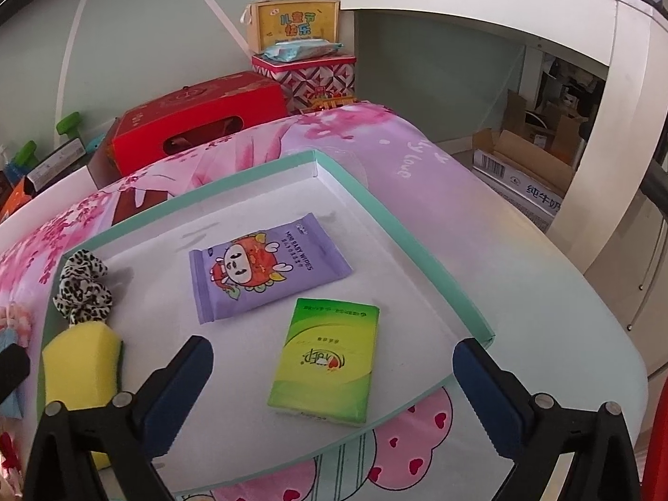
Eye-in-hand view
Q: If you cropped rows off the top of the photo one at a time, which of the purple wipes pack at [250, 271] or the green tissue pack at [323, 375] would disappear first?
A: The purple wipes pack.
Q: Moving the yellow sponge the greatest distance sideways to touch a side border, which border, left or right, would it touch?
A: Right.
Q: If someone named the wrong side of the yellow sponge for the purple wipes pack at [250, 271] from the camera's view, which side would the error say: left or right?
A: Left.
